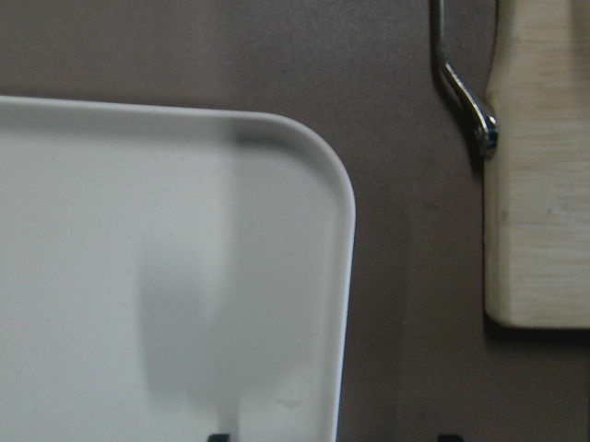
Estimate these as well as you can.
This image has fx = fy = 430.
Prompt: Estimate the distance from the camera to the spot at pixel (152, 336). In millimetres, please. No need to be exact.
Response: Approximately 162 mm

Prompt: For this image, determine the depth of the spot at pixel (550, 246). In millimetres, please. No need to be exact.
Response: Approximately 137 mm

Prompt: Can you tell how far the spot at pixel (433, 354) is from the camera? In millimetres, please. No need to be exact.
Response: Approximately 155 mm

Prompt: How far off is the spot at pixel (75, 29) from whoever took this picture? In millimetres, please. No need to be exact.
Response: Approximately 164 mm

Prompt: Work out whether the spot at pixel (205, 181) or the spot at pixel (518, 88) is the more distant one.
Response: The spot at pixel (205, 181)

Prompt: Judging from the image, how far is the spot at pixel (152, 336) from the spot at pixel (298, 65)? In millimetres, please. No need to be exact.
Response: Approximately 116 mm

Prompt: Checking: how far is the spot at pixel (298, 65) from my camera right now? In millimetres, please. No need to be exact.
Response: Approximately 158 mm

